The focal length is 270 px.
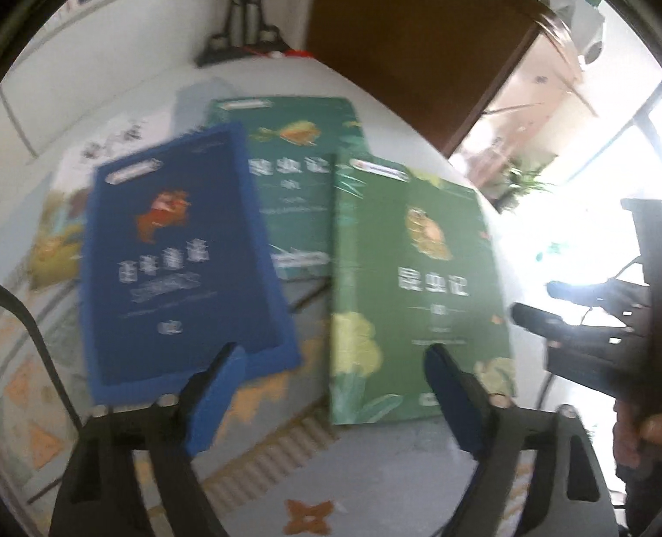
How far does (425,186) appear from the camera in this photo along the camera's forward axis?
0.241 m

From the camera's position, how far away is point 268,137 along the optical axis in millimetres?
227

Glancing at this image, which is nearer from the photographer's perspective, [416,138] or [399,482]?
[399,482]

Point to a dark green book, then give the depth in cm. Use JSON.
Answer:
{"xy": [291, 176], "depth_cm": 21.3}

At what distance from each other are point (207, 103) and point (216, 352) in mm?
271

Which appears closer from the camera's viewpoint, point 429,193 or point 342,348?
point 342,348

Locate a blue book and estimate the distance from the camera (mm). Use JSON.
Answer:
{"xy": [179, 262], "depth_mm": 166}

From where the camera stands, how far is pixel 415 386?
0.164 m

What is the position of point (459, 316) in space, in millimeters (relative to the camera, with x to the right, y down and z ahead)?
(104, 38, 196)

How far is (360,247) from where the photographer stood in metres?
0.196

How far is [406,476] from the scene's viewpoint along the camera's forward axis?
5.79 inches

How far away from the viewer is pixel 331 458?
0.146 meters

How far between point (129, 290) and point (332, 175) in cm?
18.9

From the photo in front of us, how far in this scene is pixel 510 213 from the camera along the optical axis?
4.329 ft

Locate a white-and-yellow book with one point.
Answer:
(76, 193)

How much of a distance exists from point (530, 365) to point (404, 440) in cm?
15.9

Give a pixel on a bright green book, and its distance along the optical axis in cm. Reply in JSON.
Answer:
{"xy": [417, 284], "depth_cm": 19.5}

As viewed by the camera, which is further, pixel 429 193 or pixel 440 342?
pixel 429 193

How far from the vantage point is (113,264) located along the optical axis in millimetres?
154

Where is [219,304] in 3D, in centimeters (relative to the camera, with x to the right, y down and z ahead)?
(-7.3, 2.4, 16.2)

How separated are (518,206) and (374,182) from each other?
1496 mm
